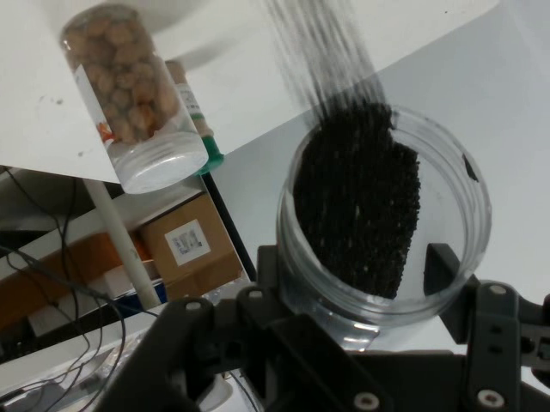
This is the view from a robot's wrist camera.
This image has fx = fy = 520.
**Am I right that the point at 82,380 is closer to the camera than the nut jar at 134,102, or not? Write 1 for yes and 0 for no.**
0

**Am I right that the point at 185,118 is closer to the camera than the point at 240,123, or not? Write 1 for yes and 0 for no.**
1

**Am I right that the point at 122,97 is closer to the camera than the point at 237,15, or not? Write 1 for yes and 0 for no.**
1

